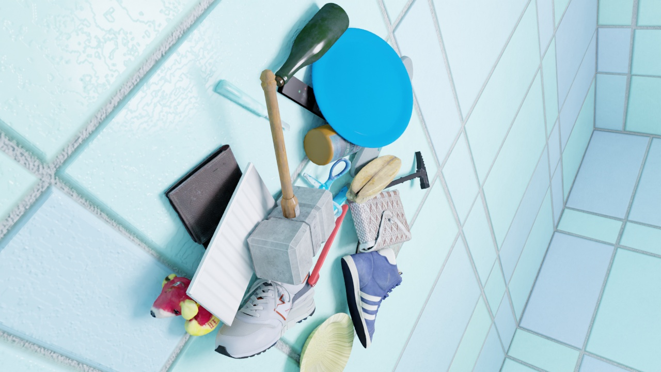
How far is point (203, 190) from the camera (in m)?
0.677
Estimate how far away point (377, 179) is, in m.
0.952
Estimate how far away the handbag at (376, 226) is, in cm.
104.3
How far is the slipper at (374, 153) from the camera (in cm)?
98.8
